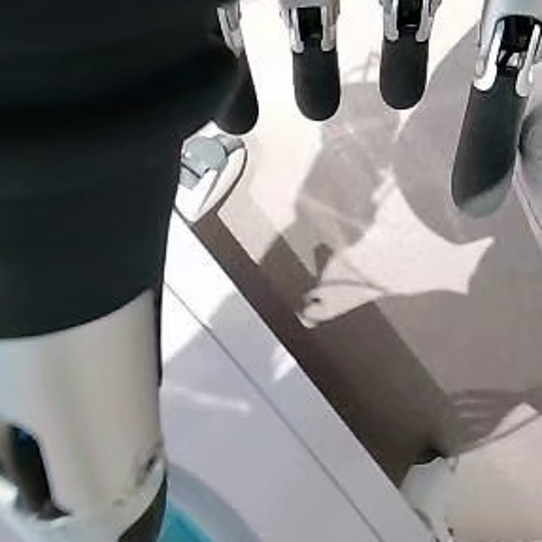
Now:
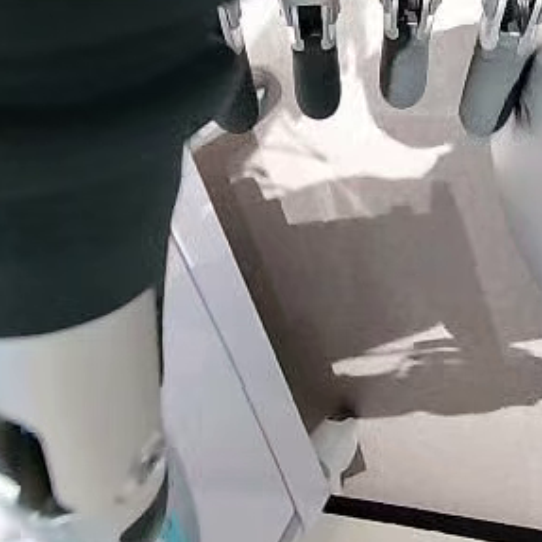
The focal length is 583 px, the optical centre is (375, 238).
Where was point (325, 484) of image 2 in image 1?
[430, 535]
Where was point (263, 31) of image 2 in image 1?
hidden
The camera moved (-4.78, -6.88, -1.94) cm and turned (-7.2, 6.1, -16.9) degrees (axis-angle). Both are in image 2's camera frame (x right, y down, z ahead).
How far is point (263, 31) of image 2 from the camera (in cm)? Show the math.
Same point in image 1: hidden, so can't triangulate
Depth: about 70.8 cm
